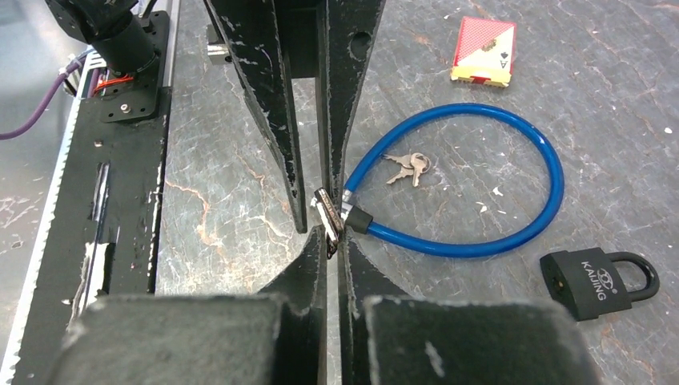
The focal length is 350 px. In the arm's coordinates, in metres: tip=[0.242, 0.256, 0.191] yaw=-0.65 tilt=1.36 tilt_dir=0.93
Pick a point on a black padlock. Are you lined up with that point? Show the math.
Black padlock: at (585, 285)
Spot straight below the gripper: (334, 232)
Offset right in the image: about 0.196 m
Offset up in the image: about 0.008 m (as if seen from straight overhead; perspective puts the point's pixel below the landing spot)
Image right, in the arm's axes = (cos(yaw), sin(yaw)) = (cos(-0.65), sin(-0.65)) = (0.796, -0.605)
Image up, in the arm's axes = (-sin(yaw), cos(yaw)) = (0.605, 0.796)
Move = offset right * image right + offset up * image up = 0.196 * (0.796, -0.605) + 0.008 * (0.605, 0.796) = (0.161, -0.112) m
Target = tip + move = (0.242, 0.256) + (0.161, -0.112) = (0.403, 0.144) m
Length of the move = sqrt(0.161^2 + (-0.112)^2) = 0.196 m
Lined up (within 0.02 m)? 0.196 >= 0.02, so no
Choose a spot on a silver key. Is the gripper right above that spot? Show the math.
Silver key: at (406, 172)
Spot straight below the gripper: (334, 232)
Offset right in the image: about 0.065 m
Offset up in the image: about 0.132 m
Image right, in the arm's axes = (cos(yaw), sin(yaw)) = (cos(-0.65), sin(-0.65)) = (0.796, -0.605)
Image up, in the arm's axes = (-sin(yaw), cos(yaw)) = (0.605, 0.796)
Move = offset right * image right + offset up * image up = 0.065 * (0.796, -0.605) + 0.132 * (0.605, 0.796) = (0.132, 0.066) m
Target = tip + move = (0.242, 0.256) + (0.132, 0.066) = (0.374, 0.322) m
Length of the move = sqrt(0.132^2 + 0.066^2) = 0.148 m
Lined up (within 0.02 m)? 0.148 >= 0.02, so no
